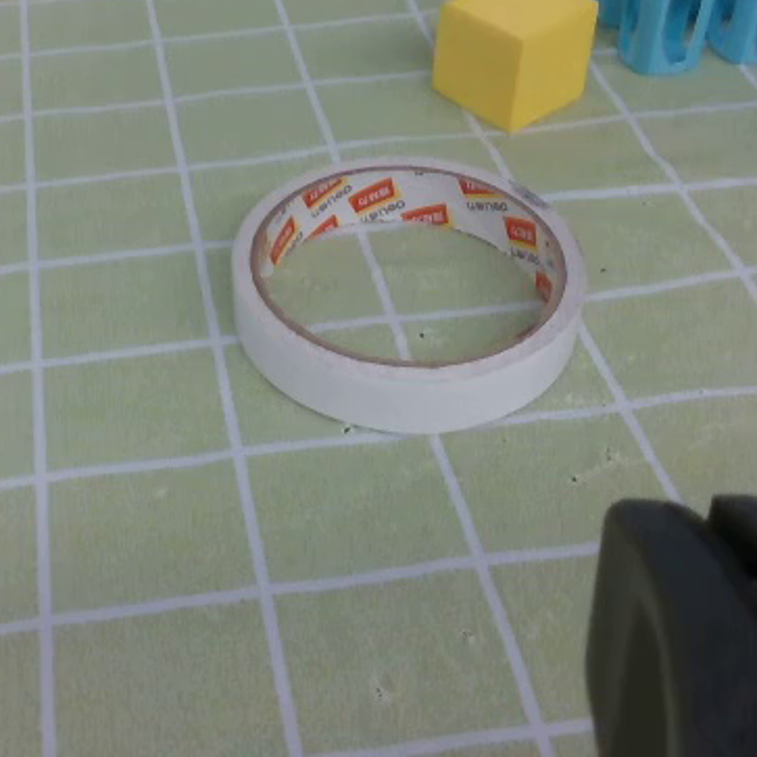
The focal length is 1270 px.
Prompt: To get the cube located at (514,28) centred in the shot as soon as possible, should the camera turn right or left?
Response: right

Prompt: If the cube located at (514,28) were shoved to the left across the picture, would it head toward the middle or the edge?
Response: the middle

Prompt: Reading the picture as a north-up map, is the white tape roll located at (403,397) further south than the cube located at (514,28)?
Response: yes

